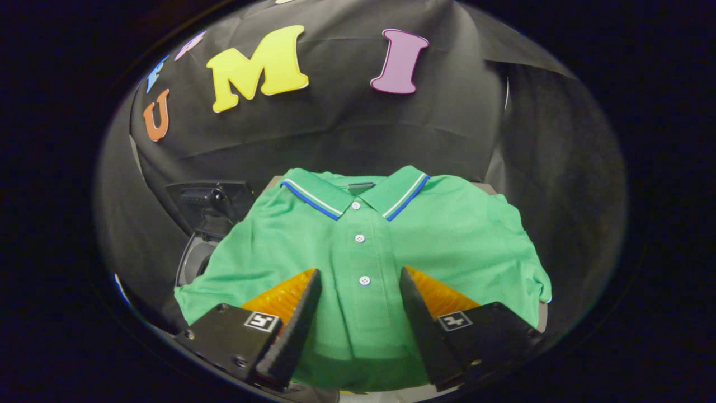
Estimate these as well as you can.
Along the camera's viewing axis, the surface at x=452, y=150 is 21.3 in out.
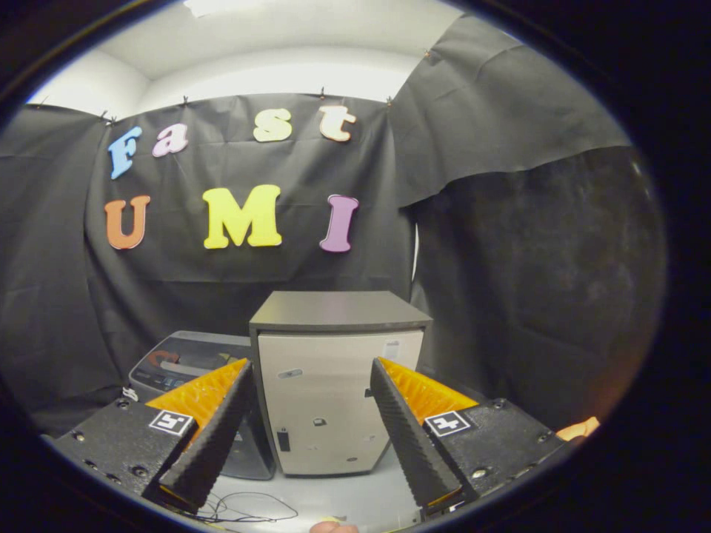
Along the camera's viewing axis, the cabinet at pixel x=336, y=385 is 19.1 in out.
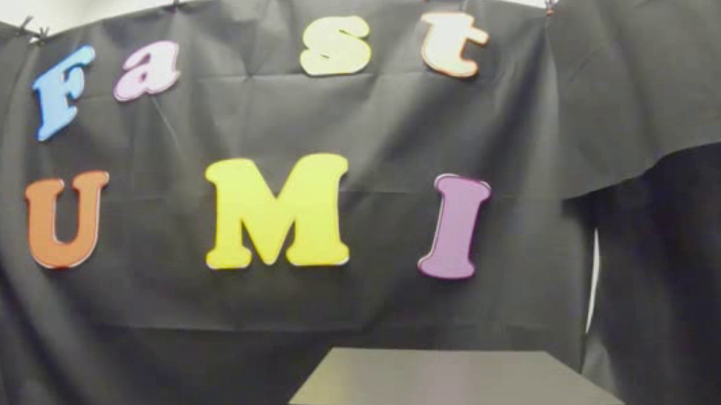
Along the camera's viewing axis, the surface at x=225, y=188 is 42.5 in out.
